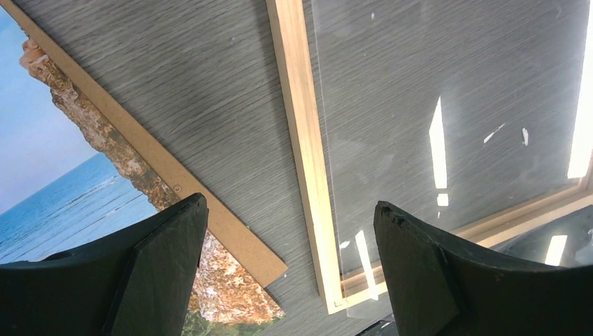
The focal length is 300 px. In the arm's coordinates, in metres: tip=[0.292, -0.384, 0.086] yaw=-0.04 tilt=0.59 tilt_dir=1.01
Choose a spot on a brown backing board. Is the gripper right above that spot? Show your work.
Brown backing board: at (249, 251)
Spot straight below the gripper: (258, 160)
Error right in the image ≈ -0.011 m
Error up in the image ≈ -0.075 m
Image right, in the arm's axes = (cos(yaw), sin(yaw)) = (cos(-0.04), sin(-0.04)) = (0.999, -0.040)
Image up, in the arm's axes = (-sin(yaw), cos(yaw)) = (0.040, 0.999)
Move = error right · image right + error up · image up = -0.011 · (0.999, -0.040) + (-0.075) · (0.040, 0.999) = (-0.014, -0.074) m
Target = tip + move = (0.292, -0.384) + (-0.014, -0.074) = (0.278, -0.458) m
Length of the move = √((-0.014)² + (-0.074)²) = 0.075 m
Lined up (within 0.02 m)? 0.075 ≥ 0.02, so no
